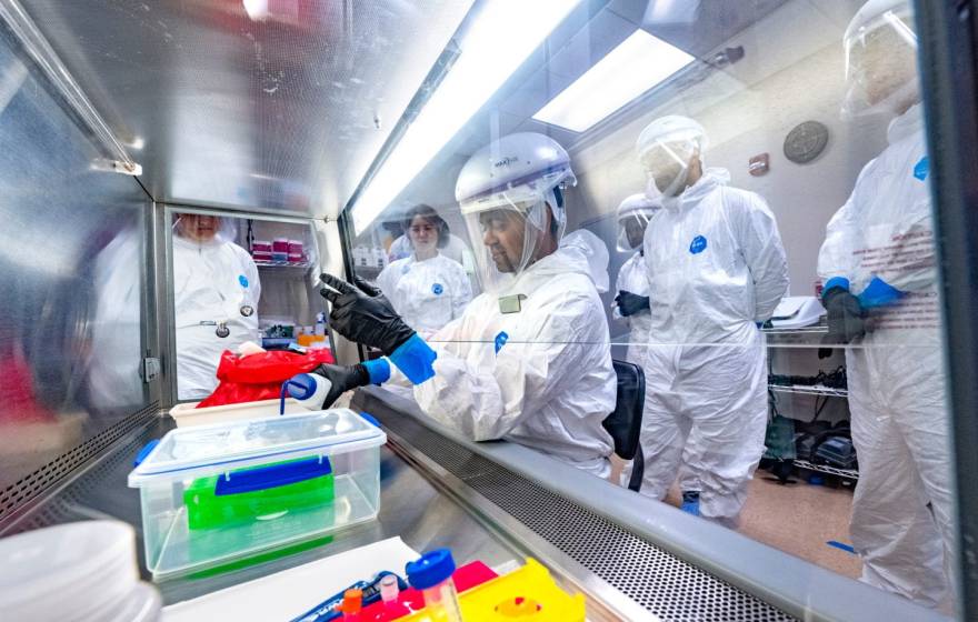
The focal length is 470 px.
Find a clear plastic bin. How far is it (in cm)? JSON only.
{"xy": [253, 487], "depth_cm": 52.6}
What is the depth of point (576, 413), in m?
0.846
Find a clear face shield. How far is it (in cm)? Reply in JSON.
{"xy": [512, 231], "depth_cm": 92.8}
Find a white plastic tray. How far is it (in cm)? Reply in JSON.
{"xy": [230, 412], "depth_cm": 79.6}
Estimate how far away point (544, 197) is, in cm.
86.8
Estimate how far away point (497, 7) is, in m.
0.631
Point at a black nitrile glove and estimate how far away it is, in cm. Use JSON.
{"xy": [365, 314], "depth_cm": 87.3}
